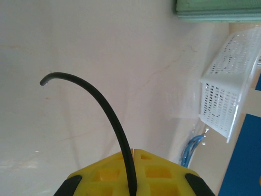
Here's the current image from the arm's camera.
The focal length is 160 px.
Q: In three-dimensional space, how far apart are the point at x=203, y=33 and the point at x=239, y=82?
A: 13.7 cm.
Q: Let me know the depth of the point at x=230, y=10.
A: 17.4 cm.
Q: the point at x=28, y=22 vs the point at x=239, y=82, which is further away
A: The point at x=239, y=82.
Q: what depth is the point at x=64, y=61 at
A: 12.9 cm.
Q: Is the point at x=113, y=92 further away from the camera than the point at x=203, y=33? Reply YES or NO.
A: NO.
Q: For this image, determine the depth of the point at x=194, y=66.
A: 37.4 cm.
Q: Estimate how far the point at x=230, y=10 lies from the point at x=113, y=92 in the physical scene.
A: 15.6 cm.
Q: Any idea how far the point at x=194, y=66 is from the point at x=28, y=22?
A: 34.7 cm.
